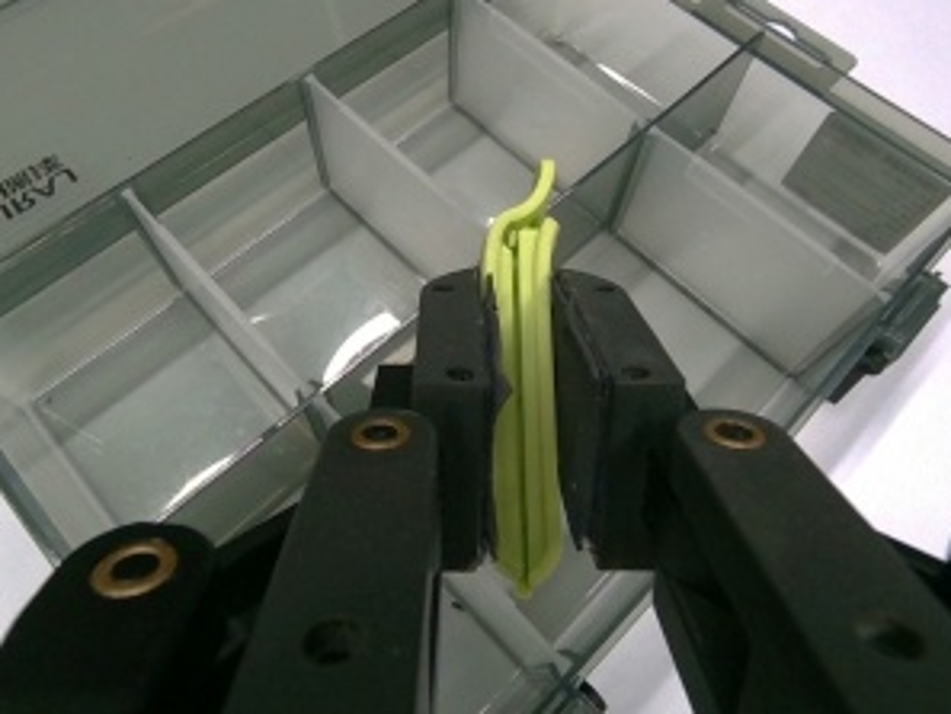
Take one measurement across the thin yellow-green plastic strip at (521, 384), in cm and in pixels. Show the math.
Physical span ≈ 5.2 cm
Endpoints: (519, 203), (524, 597)
Apparent span = √((524 - 519)² + (597 - 203)²) = 394 px
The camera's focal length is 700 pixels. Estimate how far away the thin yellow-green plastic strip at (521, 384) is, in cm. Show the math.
Distance from the camera = focal length × physical span / apparent span = 700 × 5.2 / 394 = 9.2 cm
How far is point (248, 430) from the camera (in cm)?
16.4
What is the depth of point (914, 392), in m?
0.18
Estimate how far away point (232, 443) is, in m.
0.16
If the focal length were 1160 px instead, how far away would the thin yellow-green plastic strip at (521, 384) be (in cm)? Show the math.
Distance from the camera = focal length × physical span / apparent span = 1160 × 5.2 / 394 = 15.3 cm
